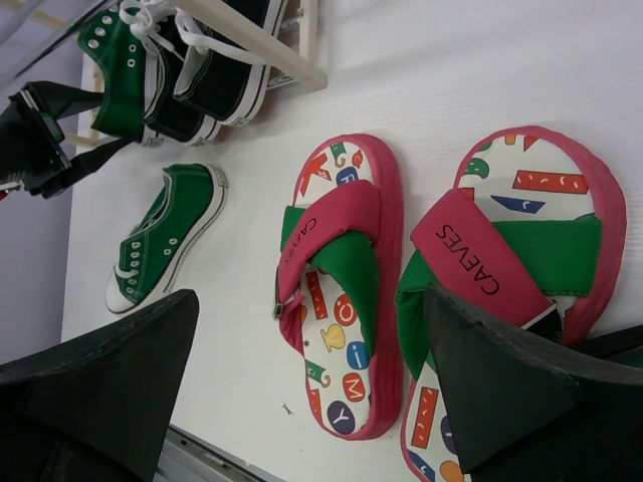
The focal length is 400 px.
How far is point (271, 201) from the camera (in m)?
0.424
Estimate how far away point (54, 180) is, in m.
0.426
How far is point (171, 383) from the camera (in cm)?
12.3
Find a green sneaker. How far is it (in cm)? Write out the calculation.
Pixel: (191, 200)
Endpoints: (138, 225), (186, 253)
Apparent span = √((186 − 138)² + (253 − 225)²) = 56 px
Actual span ≈ 6.5 cm
Depth = focal length × actual span / apparent span = 400 × 6.5 / 56 = 46.4 cm
